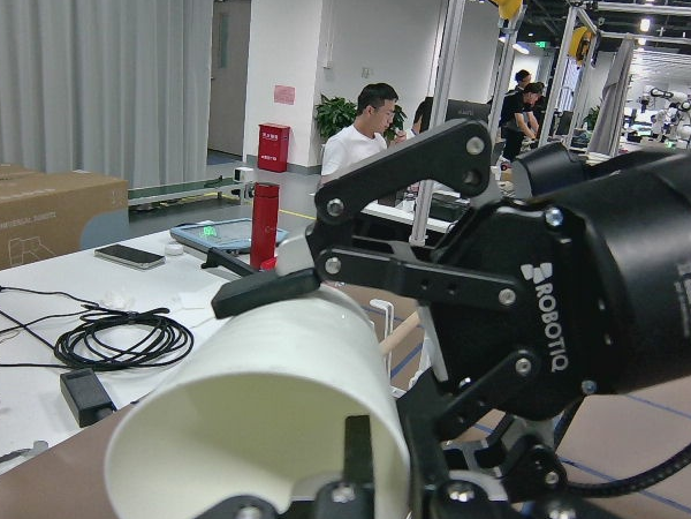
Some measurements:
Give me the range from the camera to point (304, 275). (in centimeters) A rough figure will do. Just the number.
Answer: 18
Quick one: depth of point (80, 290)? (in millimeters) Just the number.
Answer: 1158
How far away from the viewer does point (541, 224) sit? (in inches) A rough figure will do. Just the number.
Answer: 7
